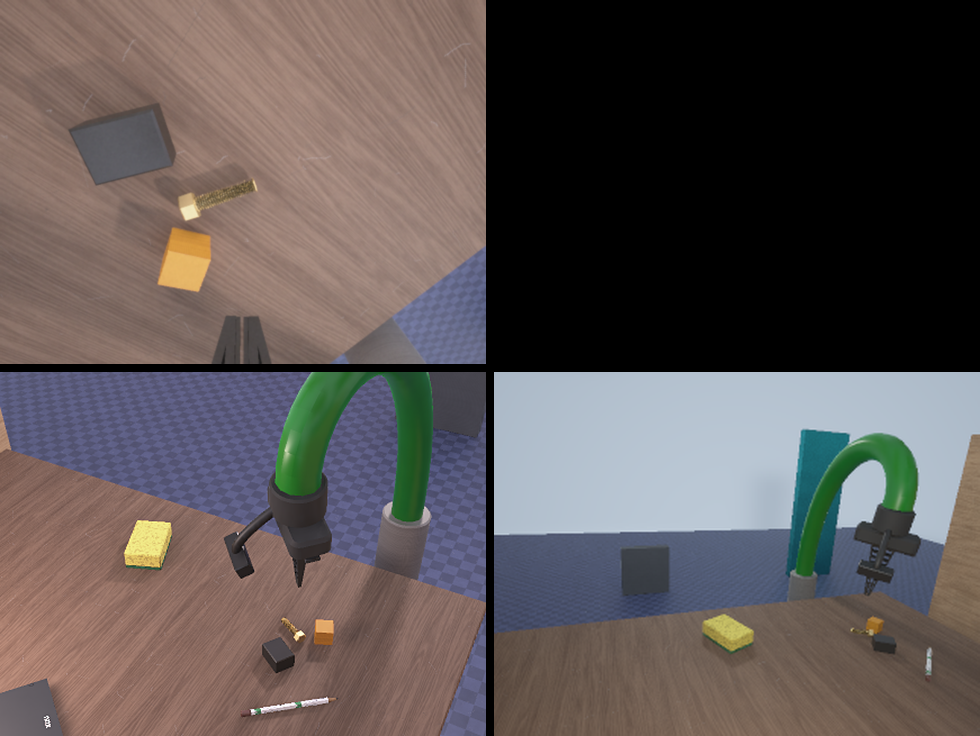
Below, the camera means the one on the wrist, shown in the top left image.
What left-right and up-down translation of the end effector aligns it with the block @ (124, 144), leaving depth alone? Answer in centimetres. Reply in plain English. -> I'd say 6.1 cm to the left and 5.4 cm up.
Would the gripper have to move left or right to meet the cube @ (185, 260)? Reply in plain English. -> Pretty sure it's left.
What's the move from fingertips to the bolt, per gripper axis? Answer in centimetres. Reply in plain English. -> Go 2.0 cm to the left, 1.5 cm up and 8.3 cm forward.
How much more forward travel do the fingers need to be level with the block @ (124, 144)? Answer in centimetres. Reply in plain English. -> I'd say 6.0 cm.
